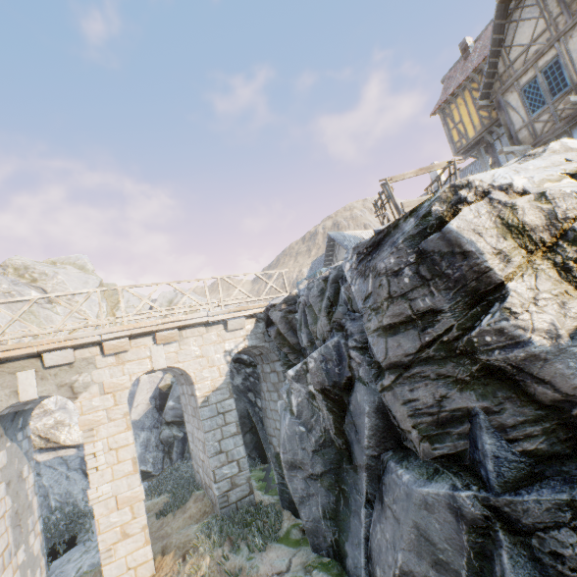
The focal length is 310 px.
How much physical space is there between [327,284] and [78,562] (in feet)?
41.6

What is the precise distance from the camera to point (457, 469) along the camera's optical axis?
4.90 m

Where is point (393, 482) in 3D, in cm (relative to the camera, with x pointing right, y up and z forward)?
(187, -343, 536)

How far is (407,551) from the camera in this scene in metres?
4.92

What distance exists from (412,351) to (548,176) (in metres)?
3.28

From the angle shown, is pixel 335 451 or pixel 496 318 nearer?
pixel 496 318

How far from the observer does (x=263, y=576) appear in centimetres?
665

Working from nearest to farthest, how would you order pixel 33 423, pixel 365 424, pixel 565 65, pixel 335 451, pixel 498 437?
pixel 498 437
pixel 365 424
pixel 335 451
pixel 565 65
pixel 33 423

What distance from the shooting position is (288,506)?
9124 mm

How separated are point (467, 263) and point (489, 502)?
11.1 ft

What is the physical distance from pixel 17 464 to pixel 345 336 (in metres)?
10.3

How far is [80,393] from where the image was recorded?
339 inches

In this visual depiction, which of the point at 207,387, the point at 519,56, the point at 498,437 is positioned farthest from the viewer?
the point at 519,56

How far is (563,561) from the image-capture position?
372 centimetres

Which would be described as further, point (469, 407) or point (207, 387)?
point (207, 387)

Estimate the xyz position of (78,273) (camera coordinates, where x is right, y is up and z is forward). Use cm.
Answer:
(-1969, 134, 3022)

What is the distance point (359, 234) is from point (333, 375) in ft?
69.3

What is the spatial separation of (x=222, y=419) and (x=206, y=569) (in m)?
3.65

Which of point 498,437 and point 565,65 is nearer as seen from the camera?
point 498,437

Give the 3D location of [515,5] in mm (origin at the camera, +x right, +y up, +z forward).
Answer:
(9240, 11445, 12830)

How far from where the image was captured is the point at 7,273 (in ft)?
88.5

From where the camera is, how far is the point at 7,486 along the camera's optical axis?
8.34 meters

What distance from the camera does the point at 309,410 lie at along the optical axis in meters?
7.63
